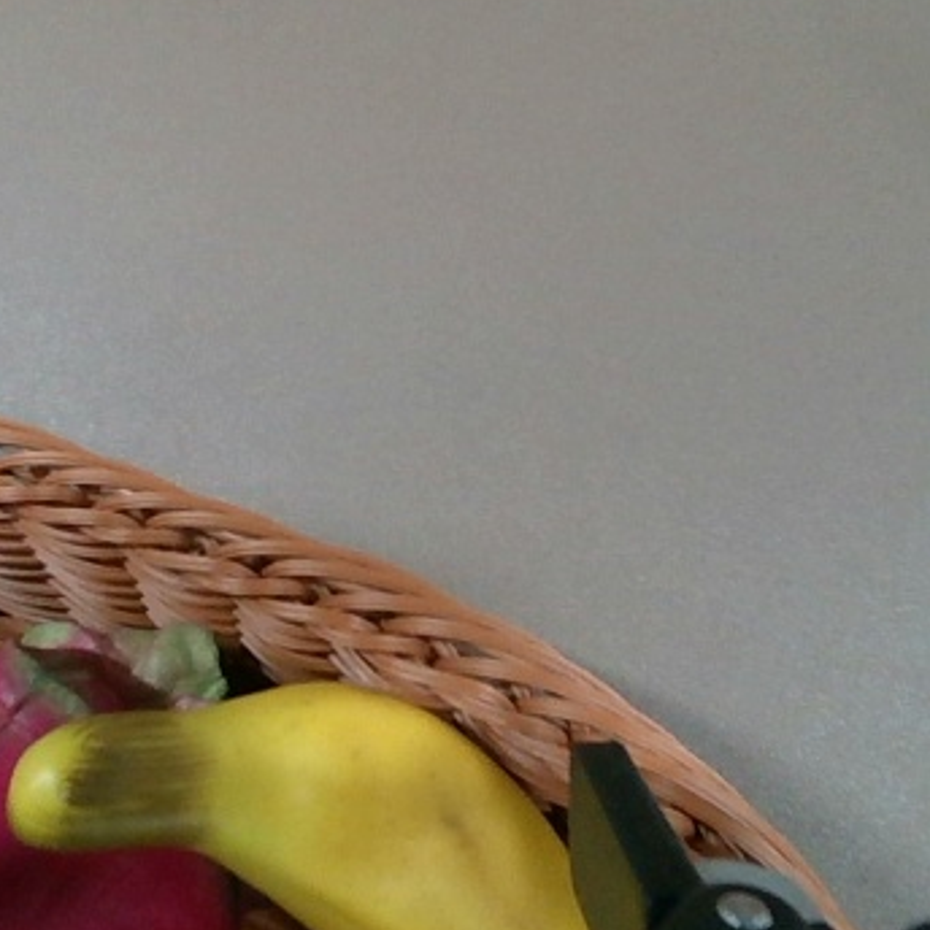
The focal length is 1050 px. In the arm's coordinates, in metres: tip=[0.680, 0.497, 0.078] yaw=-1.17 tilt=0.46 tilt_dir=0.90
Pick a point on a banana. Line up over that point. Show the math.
Banana: at (331, 793)
Going straight down, the gripper lands at: (264, 774)
Gap right in the image ≈ 0.012 m
Gap up in the image ≈ -0.003 m
Image right, in the arm's axes = (cos(yaw), sin(yaw)) = (cos(-1.17), sin(-1.17)) = (0.390, -0.921)
Image up, in the arm's axes = (-sin(yaw), cos(yaw)) = (0.921, 0.390)
Move = gap right · image right + gap up · image up = 0.012 · (0.390, -0.921) + (-0.003) · (0.921, 0.390) = (0.002, -0.012) m
Target = tip + move = (0.680, 0.497) + (0.002, -0.012) = (0.682, 0.485) m
Length of the move = √(0.002² + (-0.012)²) = 0.012 m
Lined up before moving (within 0.02 m)? 0.012 < 0.02, so yes
